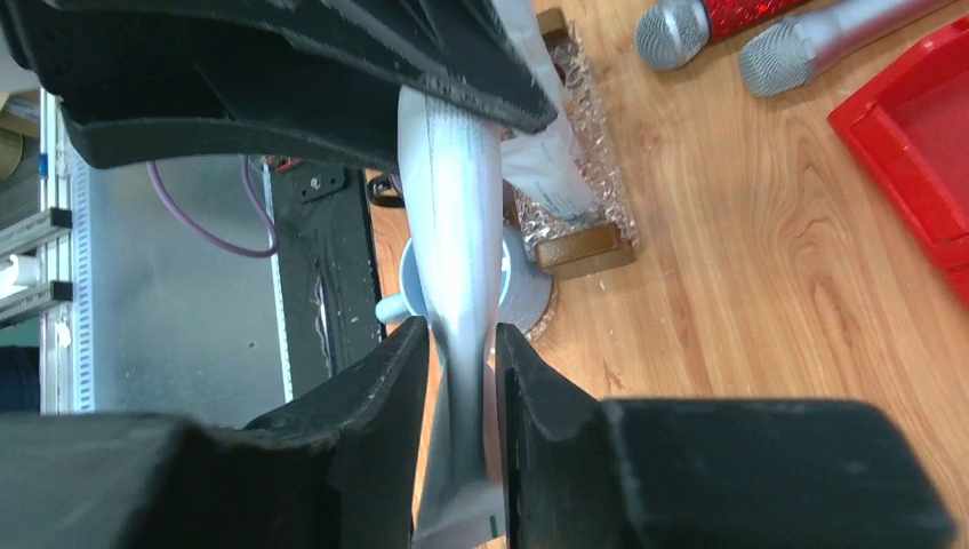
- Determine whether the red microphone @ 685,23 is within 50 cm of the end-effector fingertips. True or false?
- true
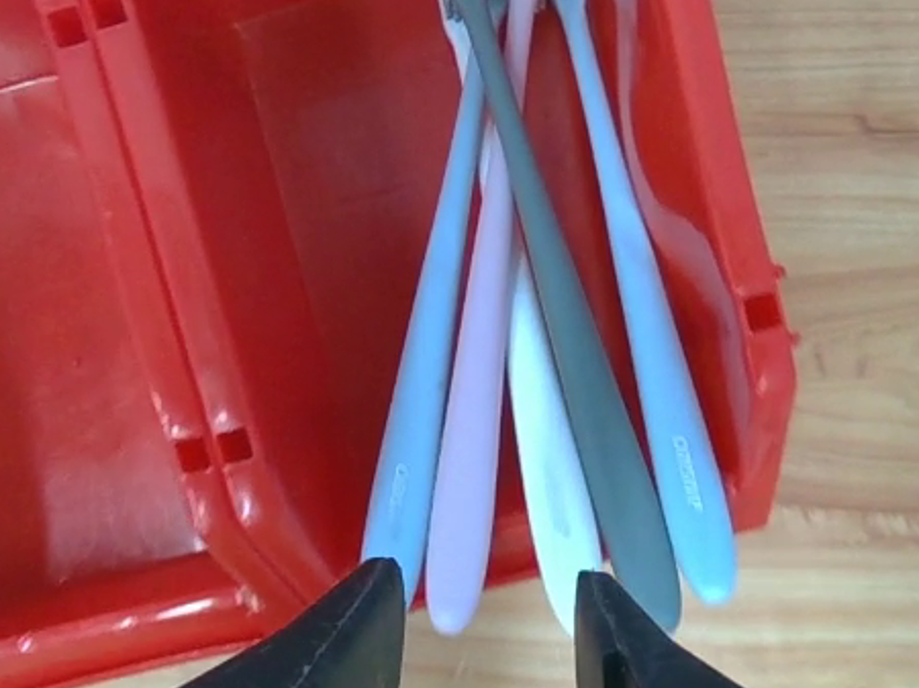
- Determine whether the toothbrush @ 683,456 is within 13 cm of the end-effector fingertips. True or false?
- true
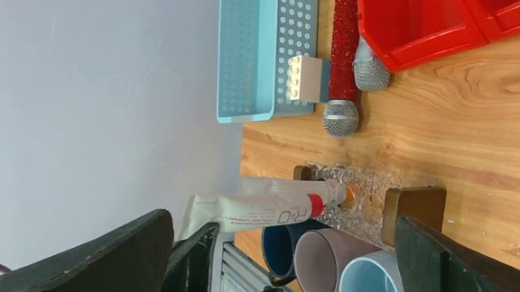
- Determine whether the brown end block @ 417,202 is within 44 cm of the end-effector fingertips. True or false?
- true
